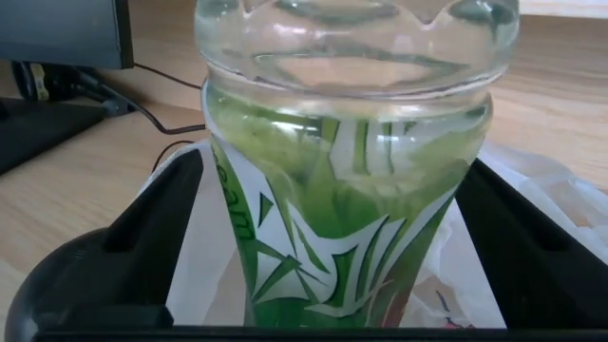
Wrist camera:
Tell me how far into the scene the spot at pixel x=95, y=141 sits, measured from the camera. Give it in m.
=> 0.365 meters
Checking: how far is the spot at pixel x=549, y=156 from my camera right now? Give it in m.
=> 0.316 meters
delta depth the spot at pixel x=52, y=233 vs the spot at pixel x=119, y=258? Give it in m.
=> 0.169 meters
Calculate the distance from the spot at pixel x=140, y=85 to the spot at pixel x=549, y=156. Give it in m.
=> 0.517 meters
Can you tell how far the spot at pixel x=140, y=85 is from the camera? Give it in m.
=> 0.449 meters
